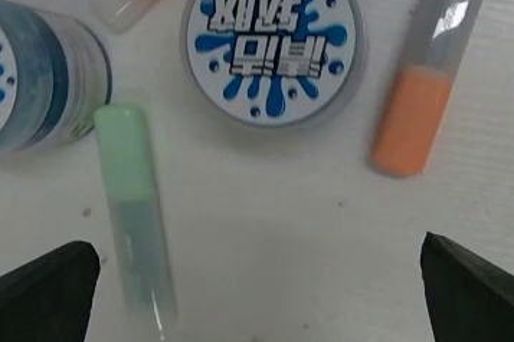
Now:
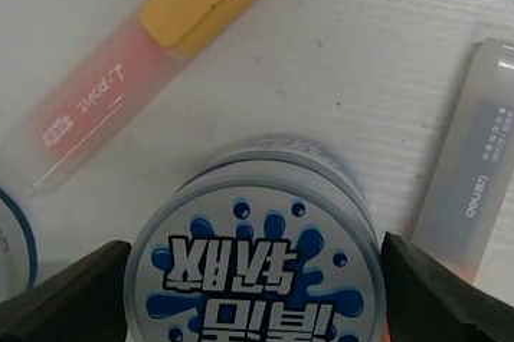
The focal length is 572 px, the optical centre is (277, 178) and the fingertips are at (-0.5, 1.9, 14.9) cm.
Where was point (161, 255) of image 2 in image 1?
[207, 4]
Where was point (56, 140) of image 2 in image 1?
out of view
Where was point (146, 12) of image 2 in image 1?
out of view
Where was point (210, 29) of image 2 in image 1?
out of view
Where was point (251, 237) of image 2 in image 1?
out of view
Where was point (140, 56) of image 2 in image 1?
out of view
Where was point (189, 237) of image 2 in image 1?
out of view
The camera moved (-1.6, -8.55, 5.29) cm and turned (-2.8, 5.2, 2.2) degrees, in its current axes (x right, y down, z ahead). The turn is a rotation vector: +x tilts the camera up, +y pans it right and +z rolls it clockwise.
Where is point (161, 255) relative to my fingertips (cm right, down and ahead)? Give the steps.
Same point in image 1: (207, 4)
Lens distortion: small
Corrected for the turn = (207, 4) rotated by (2.8, -5.2, -2.2) degrees = (145, -26)
Parallax in y = -26 - 255 = -281 px
Pixels from centre = -26 - 178 = -204 px
Depth = (focal length * move down - pixels from centre * move ahead) / parallax = (572 * (-8.55) - (-204) * 5.29) / (-281) = (-4890.6 - (-1079.16)) / (-281) = -3811.44 / (-281) = 13.6 cm
Right of the camera = (x - centre x) * depth / focal length = (161 - 277) * 13.6 / 572 = -2.8 cm
Down from the camera = (y - centre y) * depth / focal length = (255 - 178) * 13.6 / 572 = 1.8 cm
From the fingertips = (right, down, depth) - fingertips = (-2.8, 1.8, 13.6) - (-0.5, 1.9, 14.9) = (-2.3, -0.1, -1.3) cm
Between the fingers? maybe
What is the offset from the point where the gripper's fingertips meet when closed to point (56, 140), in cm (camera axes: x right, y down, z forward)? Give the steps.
Same point in image 1: out of view, so can't triangulate
Depth by eye: about 19.2 cm
Right of the camera = (x - centre x) * depth / focal length = (56 - 277) * 19.2 / 572 = -7.4 cm
Down from the camera = (y - centre y) * depth / focal length = (140 - 178) * 19.2 / 572 = -1.3 cm
From the fingertips = (right, down, depth) - fingertips = (-7.4, -1.3, 19.2) - (-0.5, 1.9, 14.9) = (-6.9, -3.2, 4.3) cm
Between the fingers? no
